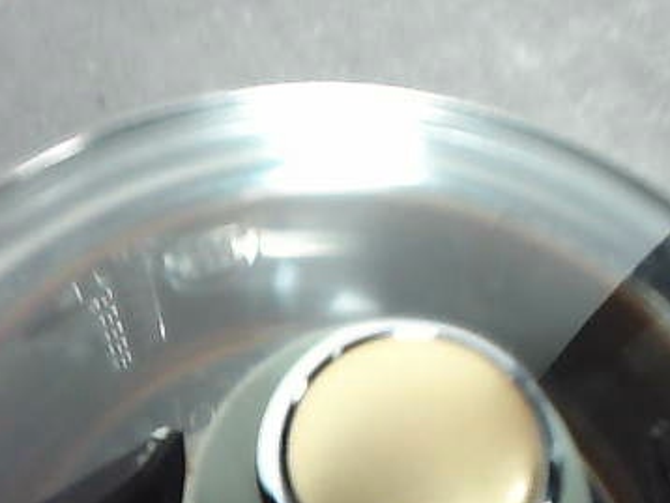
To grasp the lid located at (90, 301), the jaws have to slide left.
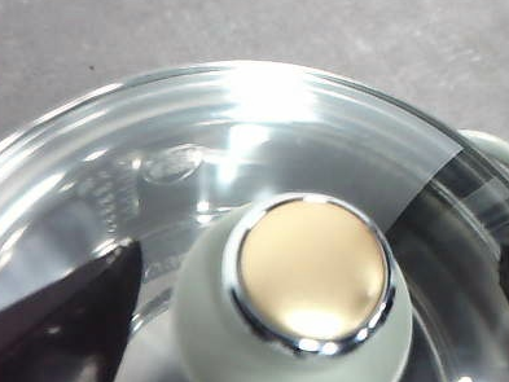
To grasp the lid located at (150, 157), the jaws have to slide left.
